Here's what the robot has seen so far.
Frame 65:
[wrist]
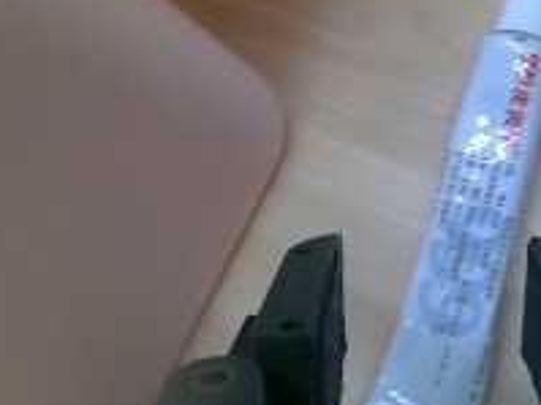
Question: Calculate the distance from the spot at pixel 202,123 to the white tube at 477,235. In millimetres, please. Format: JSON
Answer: {"answer_mm": 76}

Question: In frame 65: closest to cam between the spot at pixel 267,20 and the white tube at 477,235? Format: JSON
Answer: {"answer": "white tube at 477,235"}

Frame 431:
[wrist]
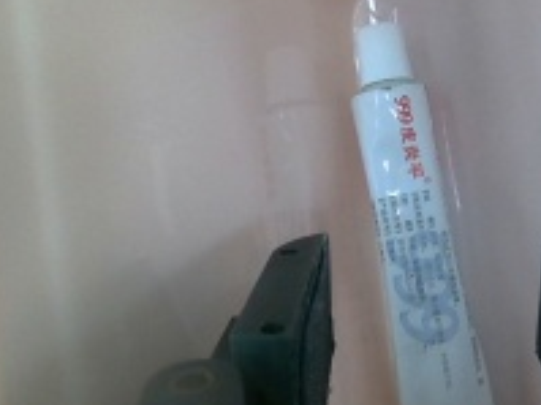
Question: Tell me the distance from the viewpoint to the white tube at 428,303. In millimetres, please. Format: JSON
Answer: {"answer_mm": 157}

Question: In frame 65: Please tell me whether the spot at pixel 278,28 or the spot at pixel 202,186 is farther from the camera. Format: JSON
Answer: {"answer": "spot at pixel 278,28"}

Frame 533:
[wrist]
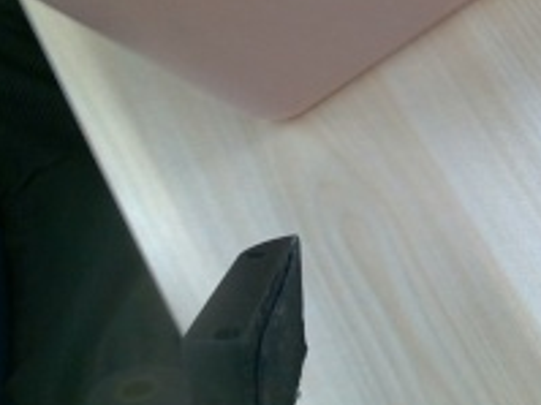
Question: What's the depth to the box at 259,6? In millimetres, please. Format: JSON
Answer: {"answer_mm": 155}

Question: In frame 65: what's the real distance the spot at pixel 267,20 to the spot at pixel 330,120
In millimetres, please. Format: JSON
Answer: {"answer_mm": 43}

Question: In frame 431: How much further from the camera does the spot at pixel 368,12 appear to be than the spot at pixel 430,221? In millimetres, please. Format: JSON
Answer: {"answer_mm": 25}

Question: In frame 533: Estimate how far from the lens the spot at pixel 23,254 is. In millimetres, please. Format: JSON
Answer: {"answer_mm": 331}

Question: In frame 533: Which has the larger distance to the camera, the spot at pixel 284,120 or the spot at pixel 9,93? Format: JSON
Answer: {"answer": "spot at pixel 9,93"}

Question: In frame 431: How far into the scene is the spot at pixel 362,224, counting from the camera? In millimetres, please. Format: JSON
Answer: {"answer_mm": 172}

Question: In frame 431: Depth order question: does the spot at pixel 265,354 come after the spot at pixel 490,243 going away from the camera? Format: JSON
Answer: {"answer": false}

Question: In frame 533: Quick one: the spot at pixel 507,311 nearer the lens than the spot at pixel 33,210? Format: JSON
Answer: {"answer": true}

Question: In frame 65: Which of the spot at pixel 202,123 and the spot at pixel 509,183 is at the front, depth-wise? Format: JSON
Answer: {"answer": "spot at pixel 509,183"}

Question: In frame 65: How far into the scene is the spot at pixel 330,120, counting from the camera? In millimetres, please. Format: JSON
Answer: {"answer_mm": 183}

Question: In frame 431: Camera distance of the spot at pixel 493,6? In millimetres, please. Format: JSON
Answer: {"answer_mm": 167}

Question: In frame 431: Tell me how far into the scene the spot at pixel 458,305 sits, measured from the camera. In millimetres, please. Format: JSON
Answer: {"answer_mm": 156}

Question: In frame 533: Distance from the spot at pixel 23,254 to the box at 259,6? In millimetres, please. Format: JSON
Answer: {"answer_mm": 228}

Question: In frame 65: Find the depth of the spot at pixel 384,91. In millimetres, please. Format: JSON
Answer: {"answer_mm": 175}

